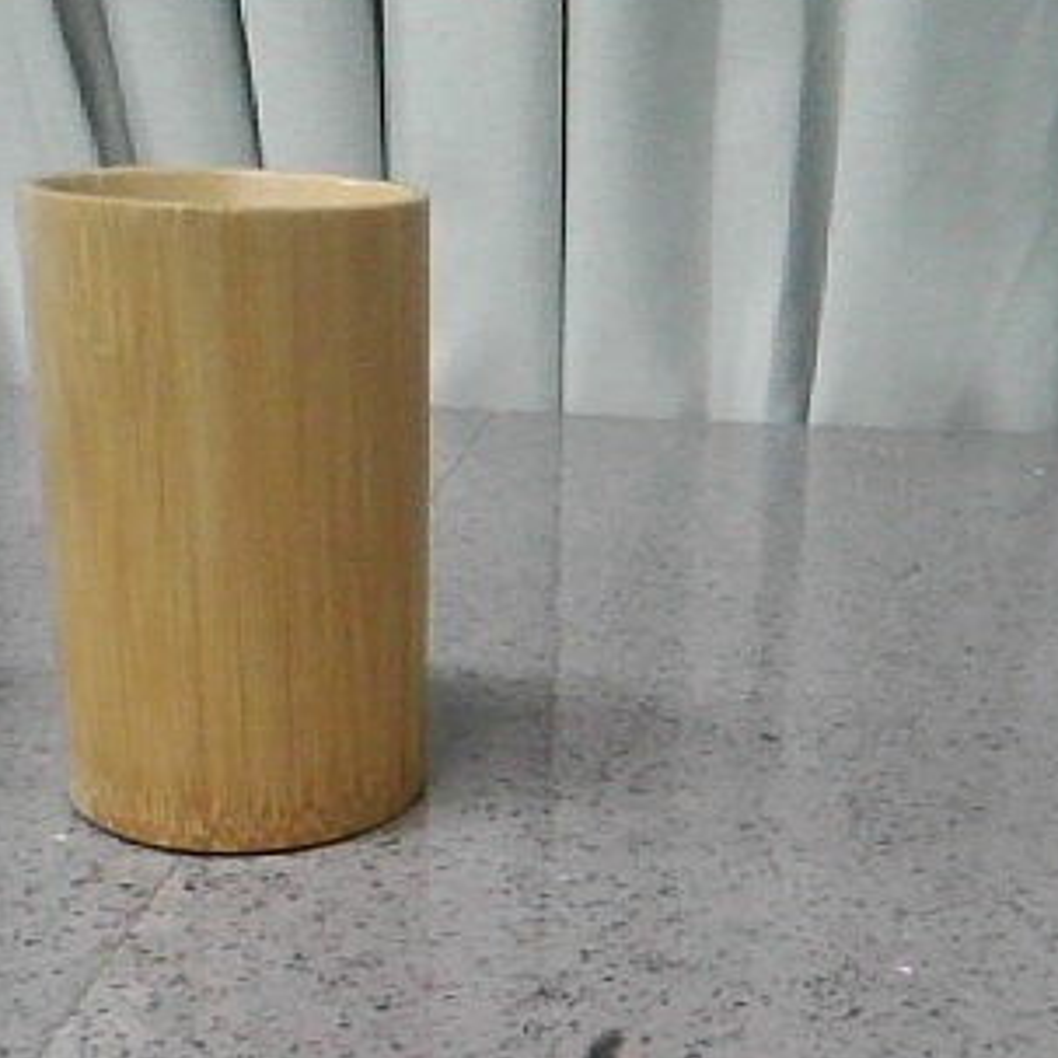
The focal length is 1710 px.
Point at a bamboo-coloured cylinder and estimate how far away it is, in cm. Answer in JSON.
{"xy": [232, 322], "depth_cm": 31.6}
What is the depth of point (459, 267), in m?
0.74
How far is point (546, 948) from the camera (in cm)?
33.0
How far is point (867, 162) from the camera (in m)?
0.70
